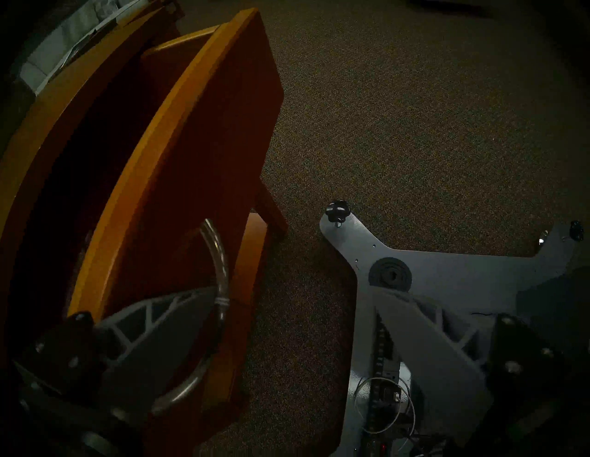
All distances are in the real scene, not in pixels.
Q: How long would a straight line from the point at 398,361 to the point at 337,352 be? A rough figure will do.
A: Approximately 0.19 meters.
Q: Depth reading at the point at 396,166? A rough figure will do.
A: Approximately 0.73 meters.
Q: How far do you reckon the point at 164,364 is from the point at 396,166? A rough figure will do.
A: Approximately 0.81 meters.
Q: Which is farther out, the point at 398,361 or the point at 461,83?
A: The point at 461,83.
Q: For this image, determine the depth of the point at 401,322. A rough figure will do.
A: Approximately 0.08 meters.
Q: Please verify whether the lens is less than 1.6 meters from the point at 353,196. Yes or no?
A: Yes.
